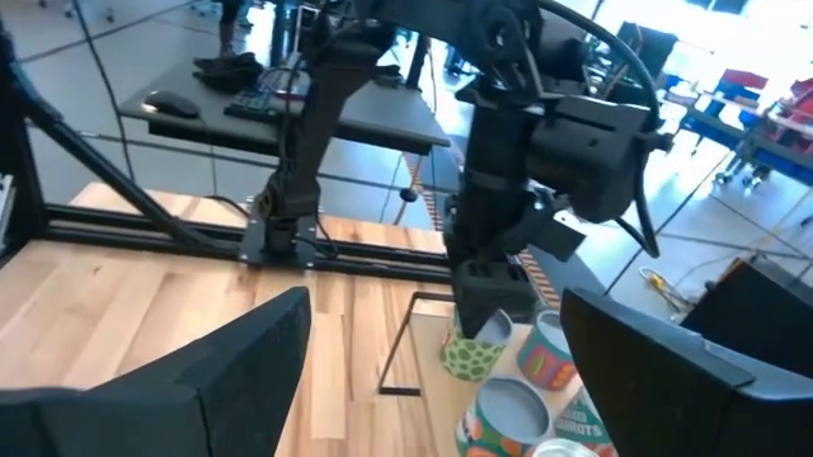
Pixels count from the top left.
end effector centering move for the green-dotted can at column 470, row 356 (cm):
5.4 right and 20.3 down
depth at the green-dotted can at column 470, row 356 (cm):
40.8
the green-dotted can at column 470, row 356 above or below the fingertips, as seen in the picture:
below
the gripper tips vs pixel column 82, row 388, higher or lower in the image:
higher
